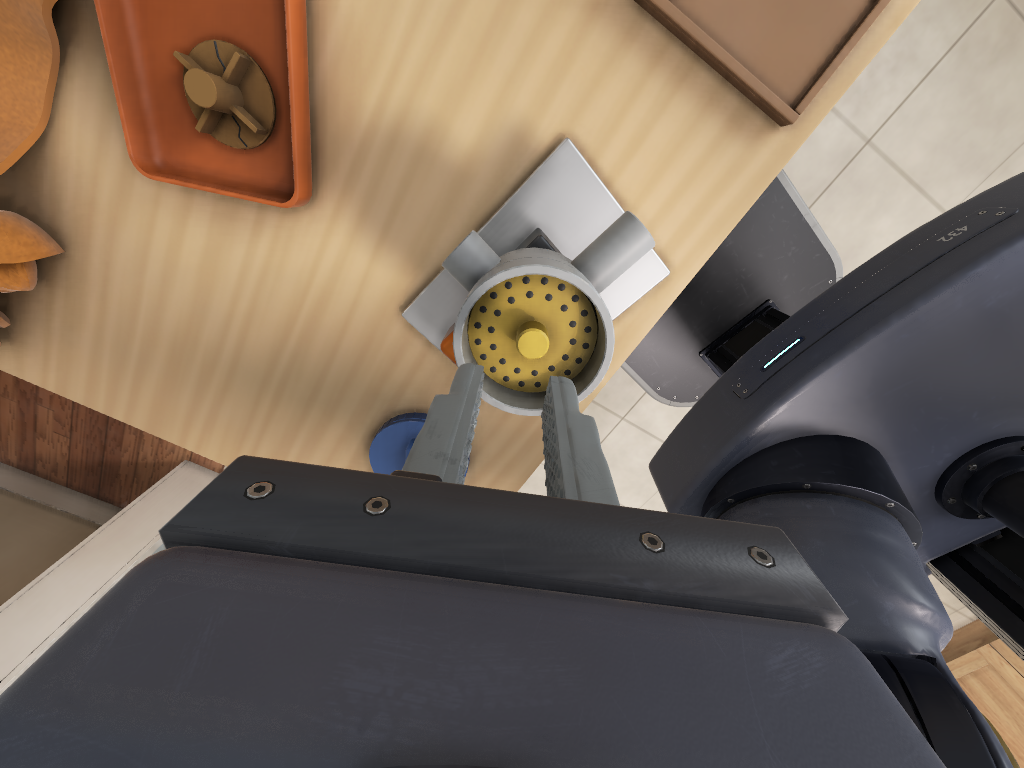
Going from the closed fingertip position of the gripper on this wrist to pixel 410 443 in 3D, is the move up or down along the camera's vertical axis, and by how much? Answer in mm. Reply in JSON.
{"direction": "down", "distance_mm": 46}

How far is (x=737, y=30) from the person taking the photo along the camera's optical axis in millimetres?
201

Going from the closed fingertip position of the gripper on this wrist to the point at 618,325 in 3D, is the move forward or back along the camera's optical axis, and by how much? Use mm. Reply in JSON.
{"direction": "forward", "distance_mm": 121}

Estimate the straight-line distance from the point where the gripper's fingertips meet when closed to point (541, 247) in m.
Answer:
0.092

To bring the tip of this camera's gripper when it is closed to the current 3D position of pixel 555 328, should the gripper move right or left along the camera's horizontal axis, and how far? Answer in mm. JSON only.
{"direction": "right", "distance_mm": 21}

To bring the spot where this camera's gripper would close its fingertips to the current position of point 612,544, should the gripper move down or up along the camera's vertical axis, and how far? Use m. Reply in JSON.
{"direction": "down", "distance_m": 0.026}

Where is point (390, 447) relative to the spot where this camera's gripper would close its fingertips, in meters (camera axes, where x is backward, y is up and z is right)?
(-0.162, -0.051, -0.104)

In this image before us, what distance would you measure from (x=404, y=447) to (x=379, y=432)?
0.080 feet

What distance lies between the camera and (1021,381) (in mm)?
297

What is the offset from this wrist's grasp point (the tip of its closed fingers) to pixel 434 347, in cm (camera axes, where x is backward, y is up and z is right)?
(-13.4, 3.1, -6.1)

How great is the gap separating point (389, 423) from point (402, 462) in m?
0.038

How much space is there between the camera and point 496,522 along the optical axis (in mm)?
69

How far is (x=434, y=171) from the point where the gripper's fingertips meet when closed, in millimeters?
167

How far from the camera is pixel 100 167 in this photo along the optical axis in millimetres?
249

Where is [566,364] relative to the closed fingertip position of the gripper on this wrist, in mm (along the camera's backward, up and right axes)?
(-37, 13, 28)

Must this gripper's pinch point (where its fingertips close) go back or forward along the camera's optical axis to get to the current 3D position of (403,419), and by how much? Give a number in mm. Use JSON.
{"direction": "forward", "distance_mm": 154}

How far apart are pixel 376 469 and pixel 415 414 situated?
65 millimetres

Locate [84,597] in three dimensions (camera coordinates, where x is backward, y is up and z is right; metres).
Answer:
(-1.005, -0.562, -1.125)

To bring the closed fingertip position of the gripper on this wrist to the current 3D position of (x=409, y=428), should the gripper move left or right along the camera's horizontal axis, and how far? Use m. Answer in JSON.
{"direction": "left", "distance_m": 0.086}

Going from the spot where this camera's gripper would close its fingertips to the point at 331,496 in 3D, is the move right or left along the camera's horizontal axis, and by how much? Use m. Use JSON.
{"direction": "left", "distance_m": 0.033}
